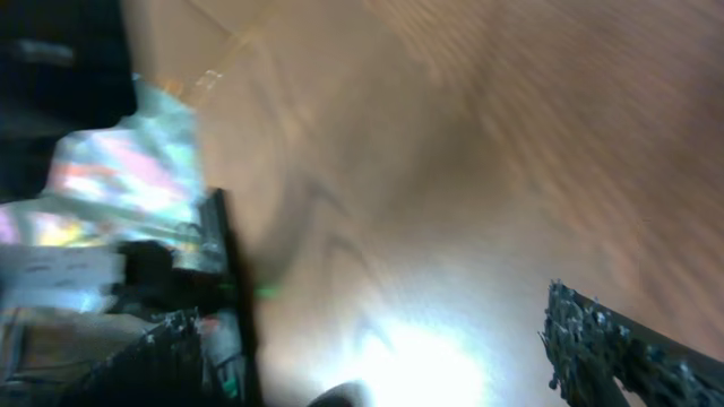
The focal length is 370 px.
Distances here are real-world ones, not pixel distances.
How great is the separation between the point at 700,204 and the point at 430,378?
255mm

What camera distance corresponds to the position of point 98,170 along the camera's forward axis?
3.130 feet

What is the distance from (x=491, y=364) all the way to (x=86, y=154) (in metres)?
1.033

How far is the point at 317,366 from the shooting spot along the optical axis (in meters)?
0.415

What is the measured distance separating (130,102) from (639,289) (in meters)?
0.340

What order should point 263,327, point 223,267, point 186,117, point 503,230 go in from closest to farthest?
point 503,230 < point 263,327 < point 223,267 < point 186,117

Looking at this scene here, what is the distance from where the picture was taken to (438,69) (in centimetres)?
45.4

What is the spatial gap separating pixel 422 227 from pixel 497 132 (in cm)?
12.5

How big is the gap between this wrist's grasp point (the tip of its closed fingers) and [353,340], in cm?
32.5

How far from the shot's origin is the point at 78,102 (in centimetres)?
13.1

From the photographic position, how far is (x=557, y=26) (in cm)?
37.7

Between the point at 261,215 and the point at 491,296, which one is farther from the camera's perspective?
the point at 261,215

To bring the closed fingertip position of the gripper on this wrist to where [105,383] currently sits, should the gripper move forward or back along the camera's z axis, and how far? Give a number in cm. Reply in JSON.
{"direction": "back", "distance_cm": 3.1}

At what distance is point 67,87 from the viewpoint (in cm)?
12.7

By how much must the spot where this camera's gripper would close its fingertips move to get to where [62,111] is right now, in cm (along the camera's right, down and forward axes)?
(-10.3, -6.6, 3.2)

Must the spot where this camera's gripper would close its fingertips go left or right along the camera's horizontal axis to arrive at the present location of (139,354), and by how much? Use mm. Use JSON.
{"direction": "left", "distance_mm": 44}

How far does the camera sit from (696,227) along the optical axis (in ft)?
0.860

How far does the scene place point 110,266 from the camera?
406mm

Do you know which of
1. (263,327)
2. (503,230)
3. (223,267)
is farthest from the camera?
(223,267)

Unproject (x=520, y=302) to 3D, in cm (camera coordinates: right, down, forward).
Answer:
(13.9, 8.6, 31.4)

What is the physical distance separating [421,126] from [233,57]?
56.2 centimetres

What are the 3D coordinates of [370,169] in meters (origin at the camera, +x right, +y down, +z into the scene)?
(0.015, -0.042, 0.466)

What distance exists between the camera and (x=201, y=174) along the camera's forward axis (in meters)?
0.722

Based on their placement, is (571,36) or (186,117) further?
(186,117)

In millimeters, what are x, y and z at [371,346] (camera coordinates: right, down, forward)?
(14, 152, 384)

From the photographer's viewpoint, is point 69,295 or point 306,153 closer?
point 69,295

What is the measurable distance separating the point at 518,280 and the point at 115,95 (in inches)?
12.40
